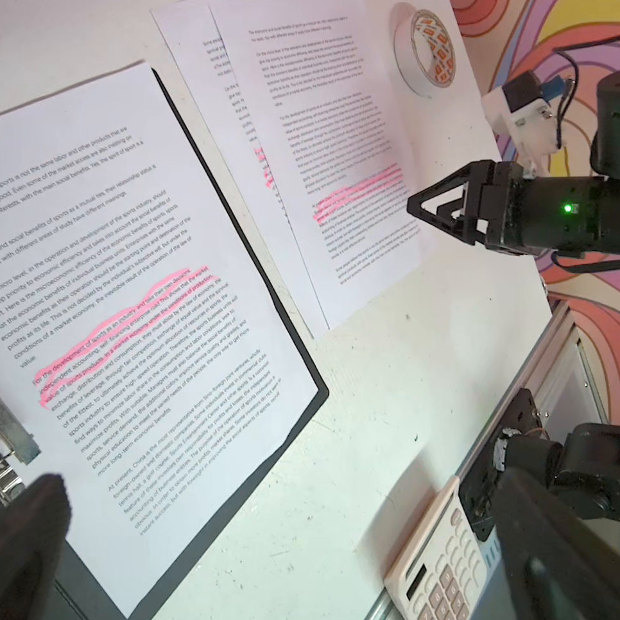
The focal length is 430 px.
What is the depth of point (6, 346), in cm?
26.1
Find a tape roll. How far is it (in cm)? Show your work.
Location: (422, 37)
Edge pixels: (405, 20), (444, 87)
Apparent span = sqrt((444 - 405)^2 + (87 - 20)^2) = 78 px
True span ≈ 9.0 cm
Distance = focal length * true span / apparent span = 430 * 9.0 / 78 = 49.6 cm
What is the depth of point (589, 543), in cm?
7.2
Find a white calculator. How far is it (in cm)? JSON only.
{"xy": [439, 572], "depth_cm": 43.3}
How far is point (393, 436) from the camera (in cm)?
45.0
